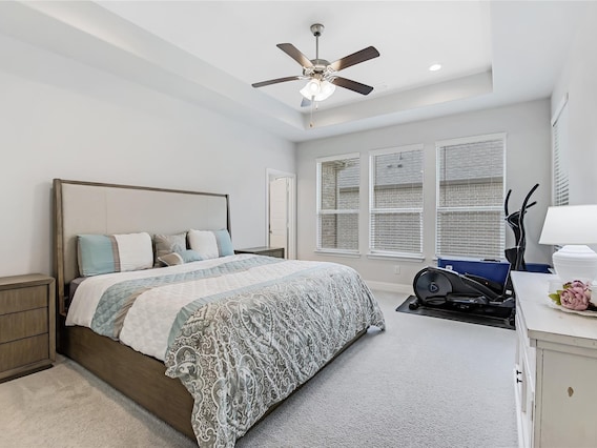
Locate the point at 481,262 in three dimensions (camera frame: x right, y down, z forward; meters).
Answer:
(2.31, 0.48, 3.88)

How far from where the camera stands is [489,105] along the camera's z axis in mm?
4197

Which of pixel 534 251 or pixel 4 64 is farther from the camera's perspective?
pixel 534 251

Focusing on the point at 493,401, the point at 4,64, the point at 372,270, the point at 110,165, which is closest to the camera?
the point at 493,401

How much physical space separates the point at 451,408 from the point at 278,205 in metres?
5.15

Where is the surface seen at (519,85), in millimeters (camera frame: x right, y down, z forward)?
(2570, -1606, 3570)

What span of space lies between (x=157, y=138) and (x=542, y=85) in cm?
459

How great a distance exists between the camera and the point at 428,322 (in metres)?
3.54

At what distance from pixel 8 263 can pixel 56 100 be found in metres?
1.55

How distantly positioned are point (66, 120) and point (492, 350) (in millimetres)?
4558

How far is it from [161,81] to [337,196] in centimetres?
340

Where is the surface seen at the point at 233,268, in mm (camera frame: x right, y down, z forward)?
(-638, 440, 3053)

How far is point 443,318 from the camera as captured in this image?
3.70 metres

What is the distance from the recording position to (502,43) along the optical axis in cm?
272

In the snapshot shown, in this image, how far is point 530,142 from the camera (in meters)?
4.03

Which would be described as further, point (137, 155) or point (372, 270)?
point (372, 270)

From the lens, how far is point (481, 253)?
440 centimetres

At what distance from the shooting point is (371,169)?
530 centimetres

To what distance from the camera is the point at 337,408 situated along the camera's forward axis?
1972 mm

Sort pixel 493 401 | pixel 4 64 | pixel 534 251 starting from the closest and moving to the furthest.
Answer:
pixel 493 401 < pixel 4 64 < pixel 534 251

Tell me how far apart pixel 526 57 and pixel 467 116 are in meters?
1.53

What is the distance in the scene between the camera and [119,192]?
3.29 metres
